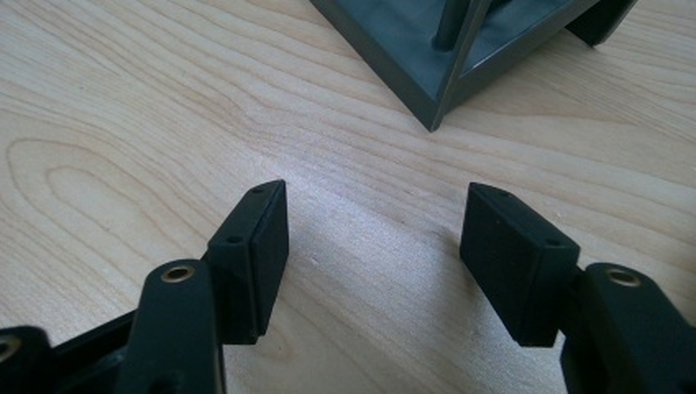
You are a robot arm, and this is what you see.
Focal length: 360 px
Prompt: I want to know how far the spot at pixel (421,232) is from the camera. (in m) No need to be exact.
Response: 0.11 metres.

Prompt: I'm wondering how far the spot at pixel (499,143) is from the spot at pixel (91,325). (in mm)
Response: 139 millimetres.

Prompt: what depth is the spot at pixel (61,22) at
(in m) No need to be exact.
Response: 0.16 metres.

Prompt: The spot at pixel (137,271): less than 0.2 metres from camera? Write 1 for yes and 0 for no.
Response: 1

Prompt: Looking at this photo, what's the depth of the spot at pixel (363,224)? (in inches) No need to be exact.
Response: 4 inches.

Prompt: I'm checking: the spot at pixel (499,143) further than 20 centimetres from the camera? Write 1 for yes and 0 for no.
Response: 0

